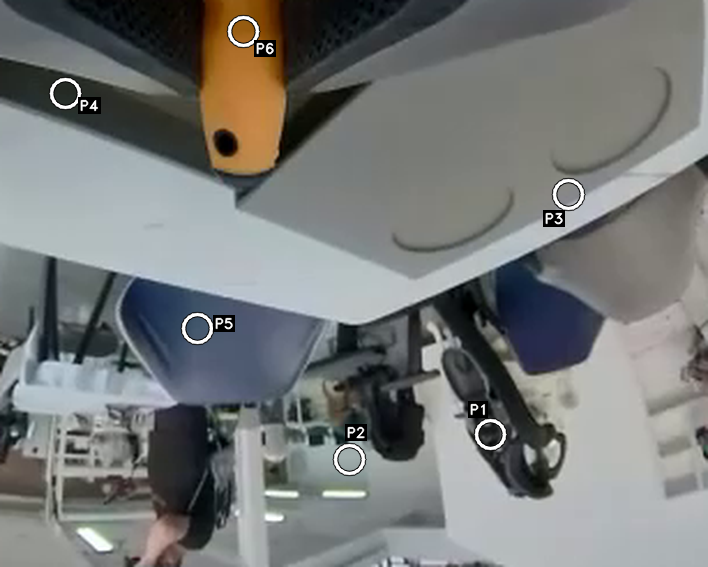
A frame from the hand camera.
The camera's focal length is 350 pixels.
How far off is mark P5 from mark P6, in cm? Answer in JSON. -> {"result_cm": 71}
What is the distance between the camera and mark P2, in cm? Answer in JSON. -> {"result_cm": 544}
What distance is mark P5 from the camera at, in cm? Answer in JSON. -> {"result_cm": 70}
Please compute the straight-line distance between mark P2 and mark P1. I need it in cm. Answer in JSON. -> {"result_cm": 354}
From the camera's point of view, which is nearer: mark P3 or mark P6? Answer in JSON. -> {"result": "mark P6"}
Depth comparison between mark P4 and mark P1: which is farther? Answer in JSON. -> {"result": "mark P1"}
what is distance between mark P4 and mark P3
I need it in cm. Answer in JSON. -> {"result_cm": 29}
